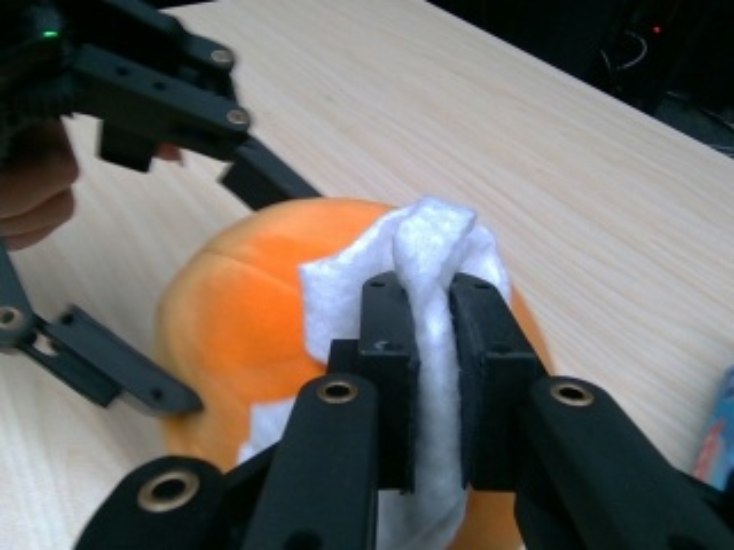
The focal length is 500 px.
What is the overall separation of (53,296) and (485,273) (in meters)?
0.237

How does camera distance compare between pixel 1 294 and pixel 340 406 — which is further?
pixel 1 294

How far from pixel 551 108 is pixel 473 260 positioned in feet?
1.333

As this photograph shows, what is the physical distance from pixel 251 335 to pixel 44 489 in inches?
5.70

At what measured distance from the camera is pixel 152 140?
6.26 inches

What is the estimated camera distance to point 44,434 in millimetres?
209

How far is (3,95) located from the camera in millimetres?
134

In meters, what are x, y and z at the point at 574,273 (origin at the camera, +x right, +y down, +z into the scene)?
(0.131, -0.001, 0.312)

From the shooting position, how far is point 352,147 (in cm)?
37.8

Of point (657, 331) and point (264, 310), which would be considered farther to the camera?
point (657, 331)

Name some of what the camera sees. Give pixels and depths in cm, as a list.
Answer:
- white wipe (430, 264): 9.7 cm

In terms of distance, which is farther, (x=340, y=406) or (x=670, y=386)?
(x=670, y=386)

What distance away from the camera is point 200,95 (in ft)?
0.498

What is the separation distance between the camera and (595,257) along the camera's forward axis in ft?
1.065

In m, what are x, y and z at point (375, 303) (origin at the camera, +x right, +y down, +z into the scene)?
(0.001, 0.005, 0.088)

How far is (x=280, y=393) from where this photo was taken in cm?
10.9

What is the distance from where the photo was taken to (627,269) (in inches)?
12.65

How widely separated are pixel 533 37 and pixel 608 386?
1.543 metres
